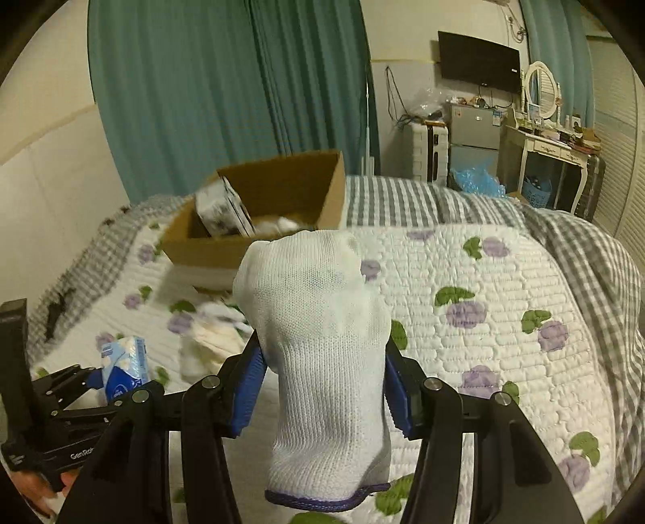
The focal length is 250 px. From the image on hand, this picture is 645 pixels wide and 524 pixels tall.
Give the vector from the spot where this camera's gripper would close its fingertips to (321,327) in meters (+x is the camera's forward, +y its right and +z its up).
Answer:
(-0.035, -0.001, 0.014)

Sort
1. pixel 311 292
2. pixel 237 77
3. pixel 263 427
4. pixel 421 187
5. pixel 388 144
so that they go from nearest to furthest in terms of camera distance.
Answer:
pixel 311 292, pixel 263 427, pixel 421 187, pixel 237 77, pixel 388 144

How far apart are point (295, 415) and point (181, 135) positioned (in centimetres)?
138.3

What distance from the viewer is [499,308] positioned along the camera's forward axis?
224mm

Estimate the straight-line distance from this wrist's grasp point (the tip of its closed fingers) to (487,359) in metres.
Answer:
0.179

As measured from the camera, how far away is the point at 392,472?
14.4cm

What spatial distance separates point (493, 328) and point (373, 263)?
0.174 meters

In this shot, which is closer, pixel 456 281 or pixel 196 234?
pixel 456 281

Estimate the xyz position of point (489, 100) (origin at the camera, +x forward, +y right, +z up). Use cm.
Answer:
(126.8, 132.5, 133.1)

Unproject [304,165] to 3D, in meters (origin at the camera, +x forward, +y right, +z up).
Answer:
(0.350, -0.027, 0.156)

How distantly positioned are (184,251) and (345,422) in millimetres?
263

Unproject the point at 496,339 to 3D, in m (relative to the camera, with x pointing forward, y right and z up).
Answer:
(0.202, 0.180, -0.072)

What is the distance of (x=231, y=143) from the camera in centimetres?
139.7

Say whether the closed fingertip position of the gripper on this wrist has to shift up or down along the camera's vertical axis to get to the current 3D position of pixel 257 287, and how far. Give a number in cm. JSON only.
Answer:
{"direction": "up", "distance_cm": 2.9}

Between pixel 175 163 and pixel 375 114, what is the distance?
1537 mm

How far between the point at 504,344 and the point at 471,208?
280 millimetres

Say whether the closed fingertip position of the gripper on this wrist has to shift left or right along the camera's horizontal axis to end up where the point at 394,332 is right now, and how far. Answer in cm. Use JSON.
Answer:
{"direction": "right", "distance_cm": 7.5}

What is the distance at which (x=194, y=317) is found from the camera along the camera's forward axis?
0.318 meters

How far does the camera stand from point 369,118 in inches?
68.39

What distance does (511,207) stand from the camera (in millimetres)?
389

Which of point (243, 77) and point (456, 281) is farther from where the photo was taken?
point (243, 77)

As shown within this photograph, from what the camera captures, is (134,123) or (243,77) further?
(243,77)

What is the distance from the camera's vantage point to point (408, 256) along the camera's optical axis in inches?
12.59

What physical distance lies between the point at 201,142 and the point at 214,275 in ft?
4.123

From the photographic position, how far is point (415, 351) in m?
0.222

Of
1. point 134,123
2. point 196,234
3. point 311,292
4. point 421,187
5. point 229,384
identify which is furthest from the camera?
point 134,123

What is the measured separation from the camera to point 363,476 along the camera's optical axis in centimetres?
6.4
